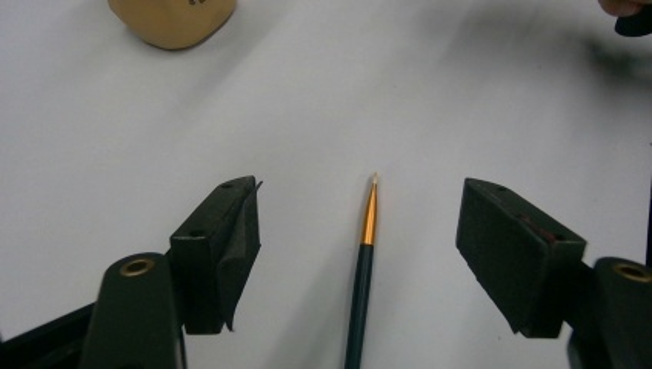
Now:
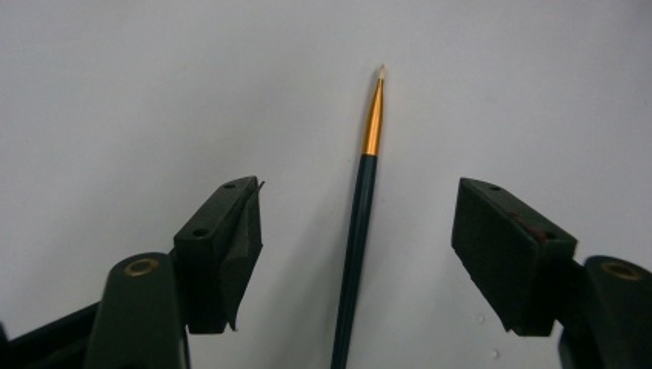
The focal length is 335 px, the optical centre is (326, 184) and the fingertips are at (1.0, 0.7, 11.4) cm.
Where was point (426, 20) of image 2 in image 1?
[409, 139]
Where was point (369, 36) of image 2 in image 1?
[364, 151]
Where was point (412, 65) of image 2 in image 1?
[400, 173]
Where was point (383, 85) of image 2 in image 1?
[377, 188]
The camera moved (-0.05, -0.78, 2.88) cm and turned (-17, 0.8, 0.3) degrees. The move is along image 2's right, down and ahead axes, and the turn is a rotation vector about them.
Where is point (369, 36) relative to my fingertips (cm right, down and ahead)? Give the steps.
In image 1: (364, 151)
Lens distortion: small
Corrected for the turn = (364, 151) rotated by (17, -0.8, -0.3) degrees = (362, 44)
Parallax in y = 44 − 36 = 8 px, too small to triangulate
Depth ≈ 16.0 cm
Right of the camera = (x − centre x) × depth / focal length = (369 − 326) × 16.0 / 335 = 2.1 cm
Down from the camera = (y − centre y) × depth / focal length = (36 − 184) × 16.0 / 335 = -7.1 cm
From the fingertips = (right, down, depth) − fingertips = (2.1, -7.1, 16.0) − (1.0, 0.7, 11.4) = (1.1, -7.8, 4.6) cm
Between the fingers? no
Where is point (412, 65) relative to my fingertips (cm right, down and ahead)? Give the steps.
In image 1: (400, 173)
Lens distortion: small, but the parallax is too slight for a reliable depth
Depth ≈ 16.0 cm
Right of the camera = (x − centre x) × depth / focal length = (412 − 326) × 16.0 / 335 = 4.1 cm
Down from the camera = (y − centre y) × depth / focal length = (65 − 184) × 16.0 / 335 = -5.7 cm
From the fingertips = (right, down, depth) − fingertips = (4.1, -5.7, 16.0) − (1.0, 0.7, 11.4) = (3.1, -6.4, 4.6) cm
Between the fingers? no
